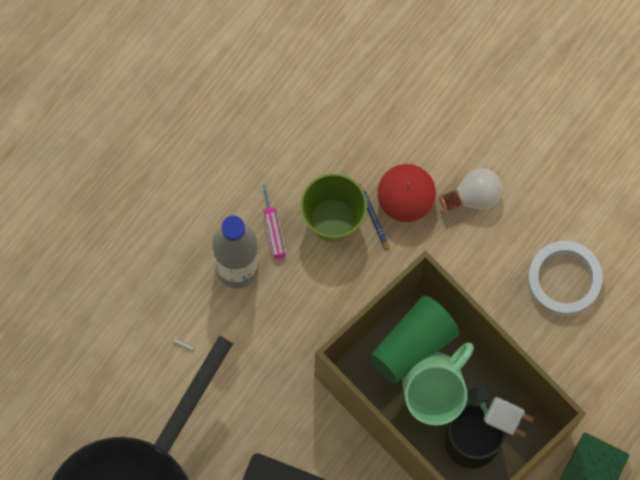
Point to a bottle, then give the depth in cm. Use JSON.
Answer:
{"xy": [235, 253], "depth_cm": 303.2}

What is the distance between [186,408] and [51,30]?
615 millimetres

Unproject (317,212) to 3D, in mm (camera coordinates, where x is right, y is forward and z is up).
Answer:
(-3, 3213, 38)

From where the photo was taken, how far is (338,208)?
10.548 feet

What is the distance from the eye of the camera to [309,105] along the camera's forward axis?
3.255 meters

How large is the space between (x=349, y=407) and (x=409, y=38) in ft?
1.798

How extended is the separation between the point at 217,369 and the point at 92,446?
193mm

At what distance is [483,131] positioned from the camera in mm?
3249

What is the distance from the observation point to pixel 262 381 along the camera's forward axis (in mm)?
3159

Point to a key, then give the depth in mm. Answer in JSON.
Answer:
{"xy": [479, 397], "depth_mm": 3056}

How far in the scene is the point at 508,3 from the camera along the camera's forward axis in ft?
10.811

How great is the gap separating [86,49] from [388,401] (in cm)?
66.2

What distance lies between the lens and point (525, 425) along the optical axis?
3.146 m

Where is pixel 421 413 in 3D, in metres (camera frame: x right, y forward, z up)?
(0.133, 3.025, -0.228)

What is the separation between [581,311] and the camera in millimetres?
3182

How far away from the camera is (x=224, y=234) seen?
297.2 centimetres
